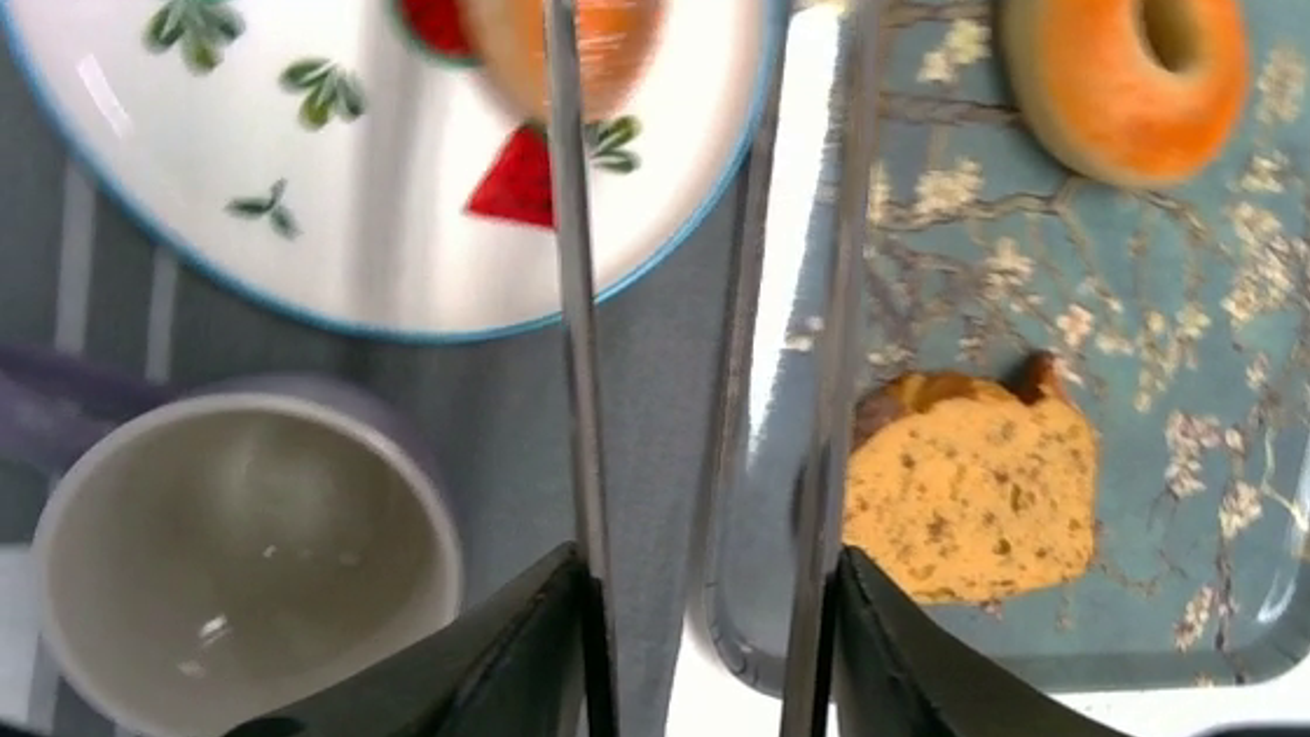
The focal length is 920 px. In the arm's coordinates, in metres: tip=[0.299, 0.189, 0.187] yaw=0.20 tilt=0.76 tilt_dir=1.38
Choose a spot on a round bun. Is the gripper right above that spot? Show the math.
Round bun: at (1119, 17)
Where the gripper would land: (560, 419)
Offset right in the picture ≈ 0.177 m
Offset up in the picture ≈ 0.130 m
Picture right, in the arm's axes = (cos(yaw), sin(yaw)) = (cos(0.20), sin(0.20)) = (0.980, 0.199)
Picture up, in the arm's axes = (-sin(yaw), cos(yaw)) = (-0.199, 0.980)
Move = offset right × picture right + offset up × picture up = 0.177 × (0.980, 0.199) + 0.130 × (-0.199, 0.980) = (0.148, 0.163) m
Target = tip + move = (0.299, 0.189) + (0.148, 0.163) = (0.447, 0.352) m
Length of the move = √(0.148² + 0.163²) = 0.220 m
Lined up (within 0.02 m)? 0.220 ≥ 0.02, so no
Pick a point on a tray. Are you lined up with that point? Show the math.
Tray: at (1224, 317)
Where the gripper would land: (560, 419)
Offset right in the picture ≈ 0.276 m
Offset up in the picture ≈ 0.032 m
Picture right, in the arm's axes = (cos(yaw), sin(yaw)) = (cos(0.20), sin(0.20)) = (0.980, 0.199)
Picture up, in the arm's axes = (-sin(yaw), cos(yaw)) = (-0.199, 0.980)
Move = offset right × picture right + offset up × picture up = 0.276 × (0.980, 0.199) + 0.032 × (-0.199, 0.980) = (0.264, 0.086) m
Target = tip + move = (0.299, 0.189) + (0.264, 0.086) = (0.563, 0.275) m
Length of the move = √(0.264² + 0.086²) = 0.278 m
Lined up (within 0.02 m)? 0.278 ≥ 0.02, so no
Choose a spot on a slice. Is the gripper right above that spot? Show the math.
Slice: at (969, 469)
Where the gripper would land: (560, 419)
Offset right in the picture ≈ 0.143 m
Offset up in the picture ≈ -0.022 m
Picture right, in the arm's axes = (cos(yaw), sin(yaw)) = (cos(0.20), sin(0.20)) = (0.980, 0.199)
Picture up, in the arm's axes = (-sin(yaw), cos(yaw)) = (-0.199, 0.980)
Move = offset right × picture right + offset up × picture up = 0.143 × (0.980, 0.199) + (-0.022) × (-0.199, 0.980) = (0.145, 0.007) m
Target = tip + move = (0.299, 0.189) + (0.145, 0.007) = (0.444, 0.196) m
Length of the move = √(0.145² + 0.007²) = 0.145 m
Lined up (within 0.02 m)? 0.145 ≥ 0.02, so no
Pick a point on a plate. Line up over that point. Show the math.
Plate: at (251, 59)
Where the gripper would land: (560, 419)
Offset right in the picture ≈ -0.083 m
Offset up in the picture ≈ 0.106 m
Picture right, in the arm's axes = (cos(yaw), sin(yaw)) = (cos(0.20), sin(0.20)) = (0.980, 0.199)
Picture up, in the arm's axes = (-sin(yaw), cos(yaw)) = (-0.199, 0.980)
Move = offset right × picture right + offset up × picture up = -0.083 × (0.980, 0.199) + 0.106 × (-0.199, 0.980) = (-0.102, 0.087) m
Target = tip + move = (0.299, 0.189) + (-0.102, 0.087) = (0.197, 0.276) m
Length of the move = √((-0.102)² + 0.087²) = 0.134 m
Lined up before the move (within 0.02 m)? 0.134 ≥ 0.02, so no
